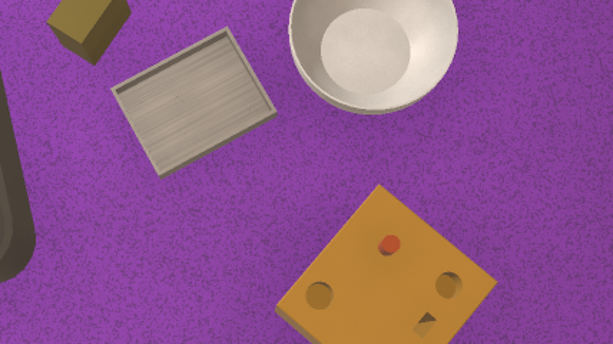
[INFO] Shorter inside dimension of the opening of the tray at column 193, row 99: 2 in
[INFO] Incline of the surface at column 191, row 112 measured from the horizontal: 0 deg
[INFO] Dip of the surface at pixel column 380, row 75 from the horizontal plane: 0 deg
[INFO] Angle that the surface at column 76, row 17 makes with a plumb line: 90 deg
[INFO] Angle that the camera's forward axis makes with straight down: 12 deg
